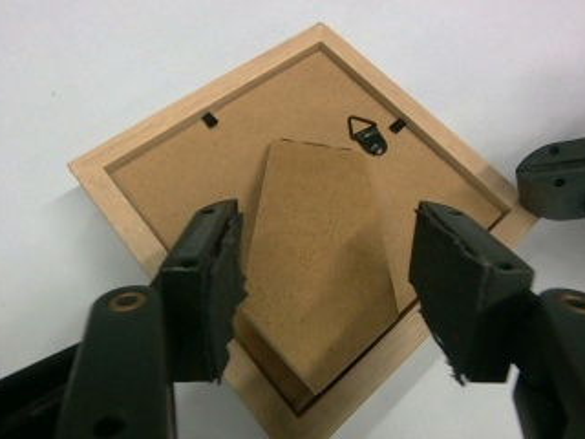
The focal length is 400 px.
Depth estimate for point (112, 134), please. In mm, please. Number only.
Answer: 178
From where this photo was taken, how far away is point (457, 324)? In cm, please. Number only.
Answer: 7.9
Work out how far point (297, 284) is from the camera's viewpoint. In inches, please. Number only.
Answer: 4.6
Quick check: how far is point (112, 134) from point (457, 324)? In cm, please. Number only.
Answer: 16.2
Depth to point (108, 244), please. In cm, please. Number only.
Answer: 15.6
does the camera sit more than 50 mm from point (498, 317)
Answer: yes
